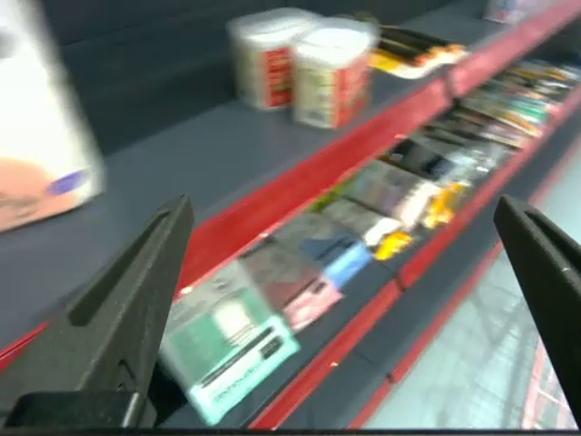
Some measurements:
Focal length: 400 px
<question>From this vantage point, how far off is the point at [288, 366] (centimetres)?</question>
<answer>Approx. 65.1 centimetres.</answer>
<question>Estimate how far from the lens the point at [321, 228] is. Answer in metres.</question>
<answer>Approx. 0.829 metres.</answer>
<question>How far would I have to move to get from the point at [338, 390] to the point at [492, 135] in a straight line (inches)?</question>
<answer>Approx. 32.0 inches.</answer>
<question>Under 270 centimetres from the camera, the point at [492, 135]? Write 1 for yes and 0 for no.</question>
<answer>1</answer>
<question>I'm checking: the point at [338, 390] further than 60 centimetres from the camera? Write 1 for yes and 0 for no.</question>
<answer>1</answer>
